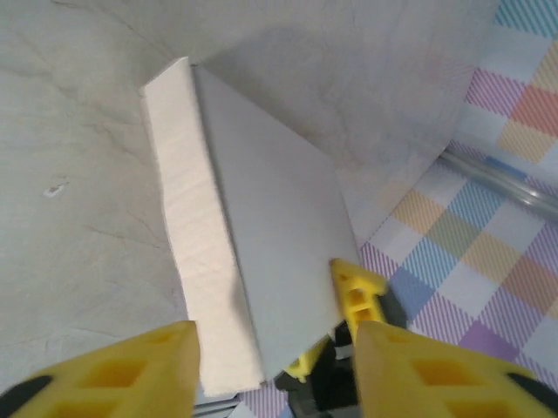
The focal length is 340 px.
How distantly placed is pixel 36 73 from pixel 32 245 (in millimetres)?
84

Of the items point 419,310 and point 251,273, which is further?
point 419,310

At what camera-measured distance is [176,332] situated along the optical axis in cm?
8.2

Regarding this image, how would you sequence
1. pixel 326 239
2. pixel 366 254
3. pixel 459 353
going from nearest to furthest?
pixel 459 353, pixel 326 239, pixel 366 254

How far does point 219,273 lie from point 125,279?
0.130 m

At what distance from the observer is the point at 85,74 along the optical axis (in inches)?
5.55

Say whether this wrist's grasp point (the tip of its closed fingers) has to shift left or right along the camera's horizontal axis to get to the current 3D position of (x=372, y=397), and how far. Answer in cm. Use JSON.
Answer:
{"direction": "right", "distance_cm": 2.2}

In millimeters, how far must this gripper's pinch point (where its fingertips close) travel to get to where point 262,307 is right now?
42

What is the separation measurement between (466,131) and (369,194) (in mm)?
373

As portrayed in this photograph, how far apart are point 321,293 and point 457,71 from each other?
0.478 meters

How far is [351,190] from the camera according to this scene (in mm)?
464

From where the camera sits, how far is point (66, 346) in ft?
0.745

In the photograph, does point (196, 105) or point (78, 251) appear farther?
point (78, 251)

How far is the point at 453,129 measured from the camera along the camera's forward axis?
71.9 centimetres

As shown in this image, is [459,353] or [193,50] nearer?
[459,353]

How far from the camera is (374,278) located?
0.688 ft

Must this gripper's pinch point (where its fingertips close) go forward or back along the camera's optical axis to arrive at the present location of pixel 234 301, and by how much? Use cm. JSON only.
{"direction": "forward", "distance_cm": 3.5}

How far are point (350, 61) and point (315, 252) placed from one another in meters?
0.171

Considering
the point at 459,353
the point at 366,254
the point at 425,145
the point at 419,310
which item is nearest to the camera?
the point at 459,353

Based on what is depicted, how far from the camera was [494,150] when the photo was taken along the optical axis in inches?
28.82

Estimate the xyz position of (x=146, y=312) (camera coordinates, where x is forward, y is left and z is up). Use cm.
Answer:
(27.3, 10.2, -8.2)

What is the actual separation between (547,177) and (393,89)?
1.769ft

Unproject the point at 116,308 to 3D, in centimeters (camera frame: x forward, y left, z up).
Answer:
(24.3, 11.3, -7.0)

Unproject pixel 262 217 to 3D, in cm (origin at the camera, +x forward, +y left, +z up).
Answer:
(15.8, 0.5, -0.3)

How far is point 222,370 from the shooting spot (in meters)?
0.127

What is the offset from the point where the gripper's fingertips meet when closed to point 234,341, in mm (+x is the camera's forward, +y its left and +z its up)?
(33, 15, -14)

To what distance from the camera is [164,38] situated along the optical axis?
0.515ft
